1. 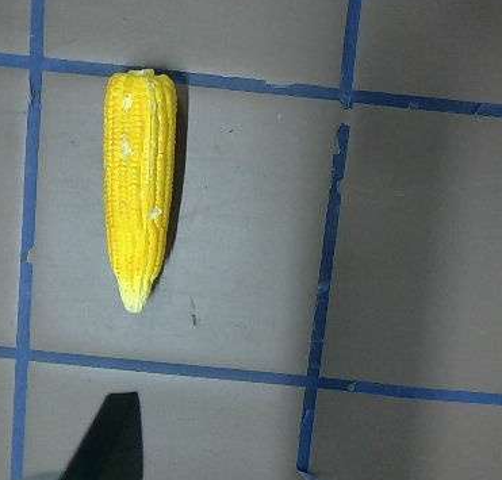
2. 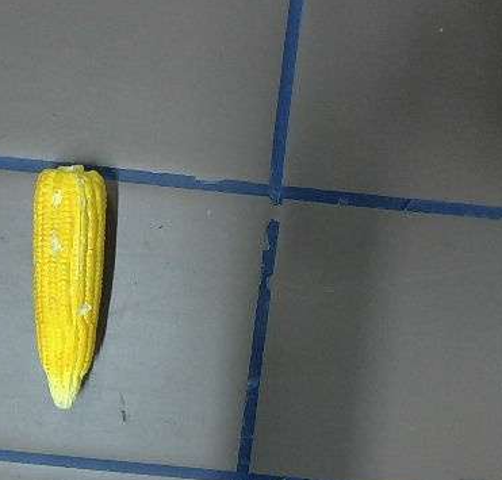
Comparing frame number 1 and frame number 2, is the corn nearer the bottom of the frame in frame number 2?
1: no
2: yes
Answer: 2
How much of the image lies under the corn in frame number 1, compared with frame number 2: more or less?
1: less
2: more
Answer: 2
